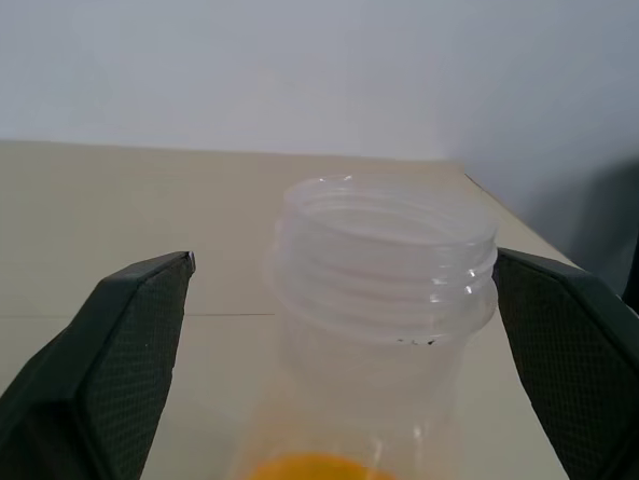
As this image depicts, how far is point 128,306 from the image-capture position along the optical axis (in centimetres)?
6.8

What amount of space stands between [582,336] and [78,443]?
0.252 feet

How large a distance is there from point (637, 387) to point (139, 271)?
0.083 m

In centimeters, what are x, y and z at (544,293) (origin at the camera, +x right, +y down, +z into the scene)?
(4.1, 1.0, 7.7)

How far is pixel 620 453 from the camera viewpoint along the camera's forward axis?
0.199ft

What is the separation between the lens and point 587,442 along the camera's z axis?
0.067 meters

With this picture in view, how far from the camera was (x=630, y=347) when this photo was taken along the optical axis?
0.061m

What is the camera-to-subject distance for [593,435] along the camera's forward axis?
65mm

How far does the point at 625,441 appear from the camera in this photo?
0.060m

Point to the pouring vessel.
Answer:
(380,296)

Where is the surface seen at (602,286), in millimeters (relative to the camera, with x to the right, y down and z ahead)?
(50, 8, 73)

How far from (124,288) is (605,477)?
82mm

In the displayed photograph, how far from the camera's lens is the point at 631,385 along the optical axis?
0.192 ft

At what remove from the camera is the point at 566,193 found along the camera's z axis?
0.798 metres
